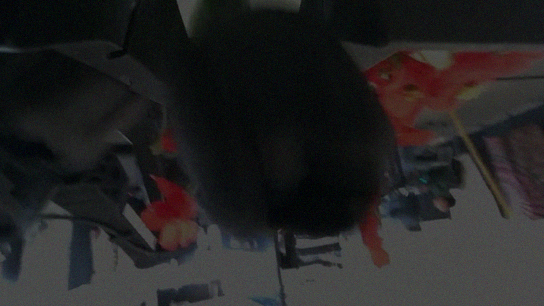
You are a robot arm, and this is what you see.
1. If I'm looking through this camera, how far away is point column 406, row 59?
6.6 in
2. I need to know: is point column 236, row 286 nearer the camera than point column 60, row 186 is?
no
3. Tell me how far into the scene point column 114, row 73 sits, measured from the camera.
2.7 in
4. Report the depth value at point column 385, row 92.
6.3 in
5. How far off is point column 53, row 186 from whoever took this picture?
10.6 in
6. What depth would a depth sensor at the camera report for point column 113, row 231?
14.8 in
